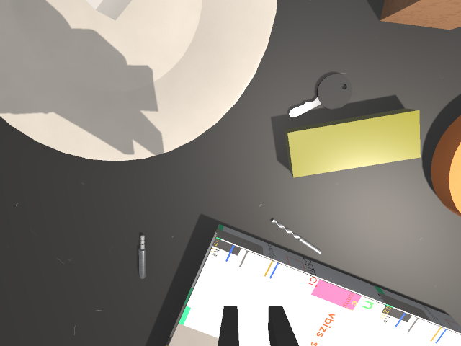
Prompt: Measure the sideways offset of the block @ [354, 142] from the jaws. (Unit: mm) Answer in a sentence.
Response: The left/right gap between the gripper fingers and the block @ [354, 142] measures 86 mm to the right.

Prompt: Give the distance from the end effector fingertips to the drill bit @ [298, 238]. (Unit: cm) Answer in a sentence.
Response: The straight-line distance between the gripper tips and the drill bit @ [298, 238] is 14.8 cm.

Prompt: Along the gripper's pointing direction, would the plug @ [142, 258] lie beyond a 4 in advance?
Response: yes

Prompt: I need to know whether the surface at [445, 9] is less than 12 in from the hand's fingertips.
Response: yes

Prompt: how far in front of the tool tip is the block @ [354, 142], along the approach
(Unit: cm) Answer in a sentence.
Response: Counting only the direction the gripper points, the block @ [354, 142] is ahead of the jaw tips by 11.4 cm.

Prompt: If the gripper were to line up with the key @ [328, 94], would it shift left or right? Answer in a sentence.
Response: Measured against the claw, the key @ [328, 94] lies right.

